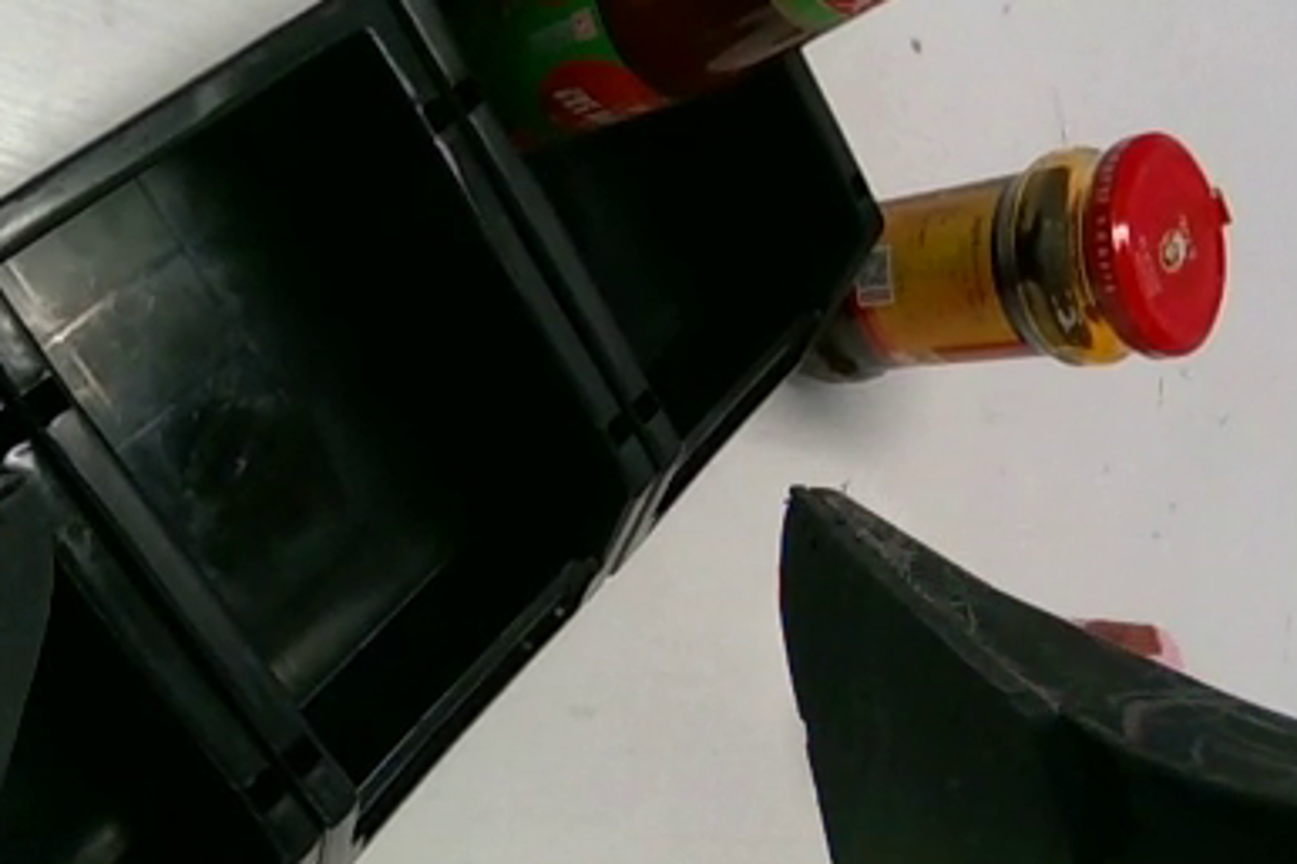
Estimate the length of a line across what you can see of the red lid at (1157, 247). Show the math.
Real size ≈ 6.5 cm
Edges: (1157, 132), (1157, 354)
Size in pixels = 354 − 132 = 222 px
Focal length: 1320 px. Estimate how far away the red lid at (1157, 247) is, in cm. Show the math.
Depth = focal length × real size / size in pixels = 1320 × 6.5 / 222 = 38.6 cm
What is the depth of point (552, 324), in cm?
31.5
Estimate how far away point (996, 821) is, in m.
0.088
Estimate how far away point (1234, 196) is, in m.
0.700
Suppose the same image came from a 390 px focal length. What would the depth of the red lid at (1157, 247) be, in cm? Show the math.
Depth = focal length × real size / size in pixels = 390 × 6.5 / 222 = 11.4 cm
